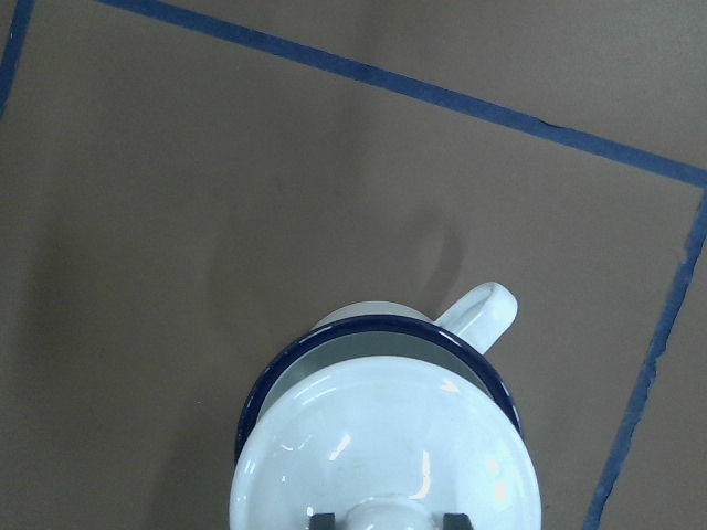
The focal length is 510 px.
<question>Estimate depth: the surface at (x=630, y=287). A rough figure will do.</question>
<answer>That's 28 cm.</answer>
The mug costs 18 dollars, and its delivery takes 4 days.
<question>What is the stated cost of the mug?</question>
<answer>The stated cost of the mug is 18 dollars.</answer>
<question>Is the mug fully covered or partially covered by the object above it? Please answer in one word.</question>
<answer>Partially</answer>
<question>Need depth of the round white lid seen at (x=382, y=448) from the camera. A rough figure will do.</question>
<answer>I'd say 14 cm.</answer>
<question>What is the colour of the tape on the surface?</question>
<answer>The tape on the surface is blue.</answer>
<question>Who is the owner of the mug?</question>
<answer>The owner of the mug cannot be determined from the photo.</answer>
